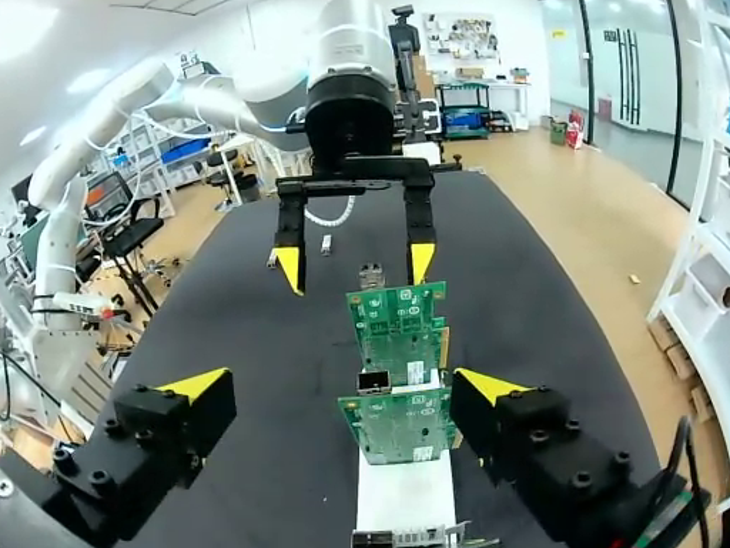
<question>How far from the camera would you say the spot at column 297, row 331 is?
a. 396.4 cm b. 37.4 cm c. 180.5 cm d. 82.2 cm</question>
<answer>b</answer>
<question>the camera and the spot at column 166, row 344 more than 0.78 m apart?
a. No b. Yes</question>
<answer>a</answer>
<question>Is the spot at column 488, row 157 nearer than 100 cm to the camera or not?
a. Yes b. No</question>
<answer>b</answer>
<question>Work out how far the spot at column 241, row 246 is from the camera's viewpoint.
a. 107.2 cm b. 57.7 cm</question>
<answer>b</answer>
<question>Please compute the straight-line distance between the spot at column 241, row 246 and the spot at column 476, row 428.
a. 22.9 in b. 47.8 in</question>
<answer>a</answer>
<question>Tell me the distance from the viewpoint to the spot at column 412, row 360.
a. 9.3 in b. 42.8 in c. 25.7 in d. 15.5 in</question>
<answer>a</answer>
